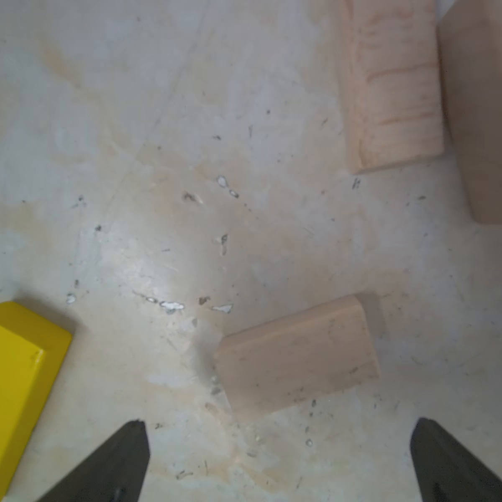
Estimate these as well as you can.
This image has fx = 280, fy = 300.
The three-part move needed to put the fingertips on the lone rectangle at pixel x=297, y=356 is 5 mm right, 11 mm up and 16 mm forward.
